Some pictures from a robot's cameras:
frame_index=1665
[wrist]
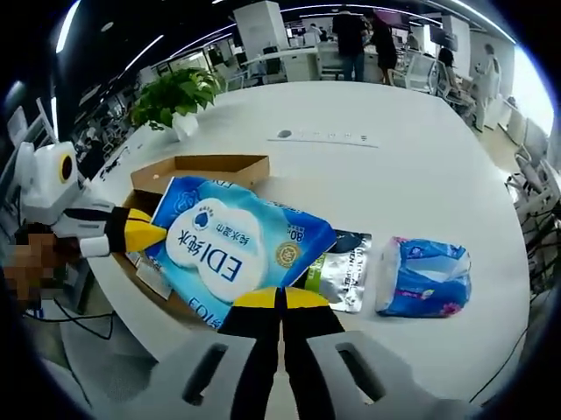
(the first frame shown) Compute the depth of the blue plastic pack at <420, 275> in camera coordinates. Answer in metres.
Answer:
Approximately 0.151 m.
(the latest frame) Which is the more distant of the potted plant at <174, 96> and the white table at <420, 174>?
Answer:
The potted plant.
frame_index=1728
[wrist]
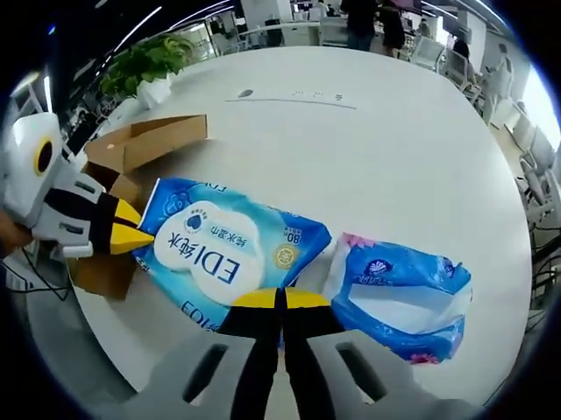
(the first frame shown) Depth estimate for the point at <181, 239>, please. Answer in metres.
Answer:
Approximately 0.154 m.
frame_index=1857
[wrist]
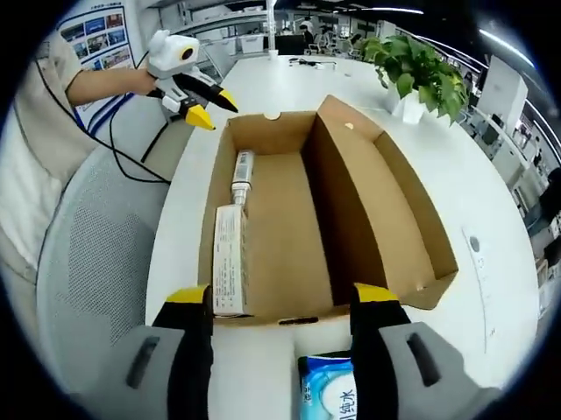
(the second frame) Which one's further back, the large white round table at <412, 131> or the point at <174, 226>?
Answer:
The large white round table at <412, 131>.
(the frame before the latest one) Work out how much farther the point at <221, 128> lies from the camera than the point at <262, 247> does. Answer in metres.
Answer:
Approximately 0.165 m.
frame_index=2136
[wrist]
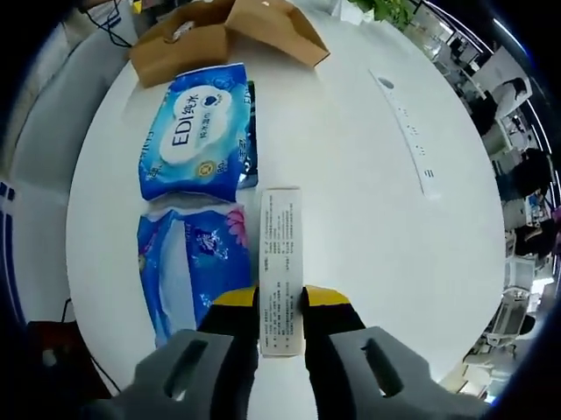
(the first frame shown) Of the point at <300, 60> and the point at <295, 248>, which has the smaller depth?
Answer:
The point at <295, 248>.
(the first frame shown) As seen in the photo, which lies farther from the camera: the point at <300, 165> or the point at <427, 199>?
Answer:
The point at <300, 165>.
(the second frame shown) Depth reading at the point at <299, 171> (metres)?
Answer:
Approximately 0.220 m.
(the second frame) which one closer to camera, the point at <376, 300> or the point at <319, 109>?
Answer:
The point at <376, 300>.
